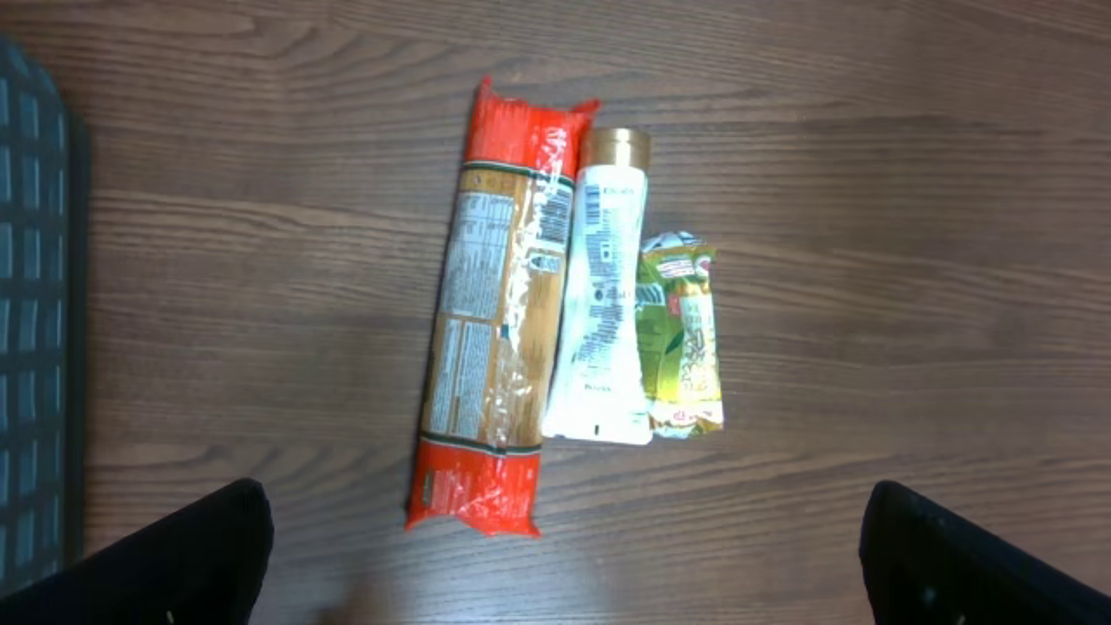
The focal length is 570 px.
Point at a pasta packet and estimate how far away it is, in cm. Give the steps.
Position in the image: (495, 332)
Edge pixels: (472, 525), (531, 106)
Size in pixels = √((531 - 472)² + (525 - 106)²) = 423 px
True size ≈ 27.5 cm
Depth = focal length · true size / size in pixels = 570 · 27.5 / 423 = 37.1 cm
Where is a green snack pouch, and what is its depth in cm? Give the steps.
Position in the image: (677, 339)
Edge pixels: (673, 233), (682, 438)
Size in pixels = √((682 - 673)² + (438 - 233)²) = 205 px
True size ≈ 13.9 cm
Depth = focal length · true size / size in pixels = 570 · 13.9 / 205 = 38.6 cm
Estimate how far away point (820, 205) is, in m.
0.445
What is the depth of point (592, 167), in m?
0.368
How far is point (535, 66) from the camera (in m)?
0.403
